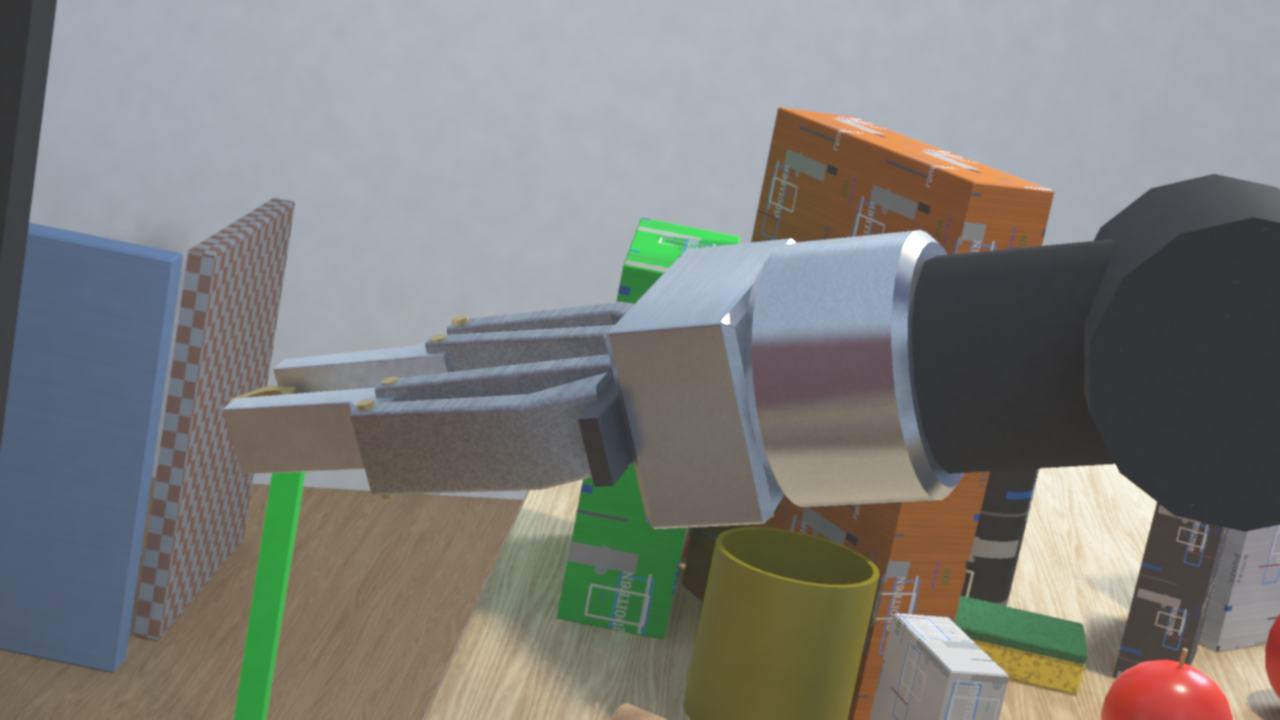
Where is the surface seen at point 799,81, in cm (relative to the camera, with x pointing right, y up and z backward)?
(32.2, 56.2, -451.5)

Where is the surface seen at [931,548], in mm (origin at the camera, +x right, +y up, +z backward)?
(150, -97, -1148)

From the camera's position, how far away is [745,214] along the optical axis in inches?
179.33

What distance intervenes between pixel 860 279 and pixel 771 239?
2.342ft

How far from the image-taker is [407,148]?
4.252 m

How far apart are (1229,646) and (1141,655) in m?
0.125

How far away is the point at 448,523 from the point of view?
169.92 inches

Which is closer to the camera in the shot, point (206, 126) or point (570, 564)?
point (570, 564)

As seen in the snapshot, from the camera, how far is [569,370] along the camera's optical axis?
57.9 centimetres

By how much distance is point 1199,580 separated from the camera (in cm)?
127.8

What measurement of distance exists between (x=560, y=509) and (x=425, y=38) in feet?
9.487

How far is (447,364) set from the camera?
624 mm

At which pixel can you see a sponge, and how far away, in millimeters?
(1027, 643), 1260 millimeters

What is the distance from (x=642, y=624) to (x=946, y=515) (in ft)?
0.608

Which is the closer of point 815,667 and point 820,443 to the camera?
point 820,443

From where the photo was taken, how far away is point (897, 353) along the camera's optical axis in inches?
20.89

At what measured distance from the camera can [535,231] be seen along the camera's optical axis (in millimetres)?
4397

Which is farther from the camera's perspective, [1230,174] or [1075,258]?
[1230,174]
